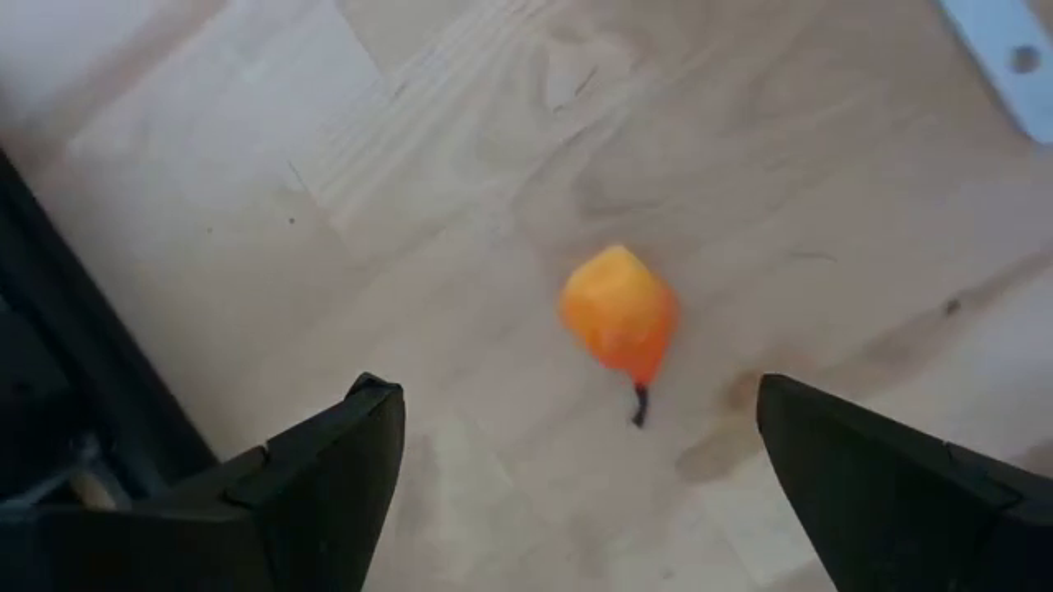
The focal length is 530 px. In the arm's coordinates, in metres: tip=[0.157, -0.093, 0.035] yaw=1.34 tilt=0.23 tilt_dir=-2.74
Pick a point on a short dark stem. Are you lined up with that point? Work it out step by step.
Short dark stem: at (642, 387)
Where the gripper would land: (586, 346)
Error right in the picture: about 0.017 m
Error up in the picture: about -0.016 m
Picture right, in the arm's axes = (cos(yaw), sin(yaw)) = (cos(1.34), sin(1.34)) = (0.229, 0.973)
Picture up, in the arm's axes = (-sin(yaw), cos(yaw)) = (-0.973, 0.229)
Move = error right * picture right + error up * picture up = 0.017 * (0.229, 0.973) + (-0.016) * (-0.973, 0.229) = (0.019, 0.013) m
Target = tip + move = (0.157, -0.093) + (0.019, 0.013) = (0.176, -0.080) m
Distance to move = sqrt(0.019^2 + 0.013^2) = 0.023 m
Lined up (within 0.02 m)? 0.023 >= 0.02, so no
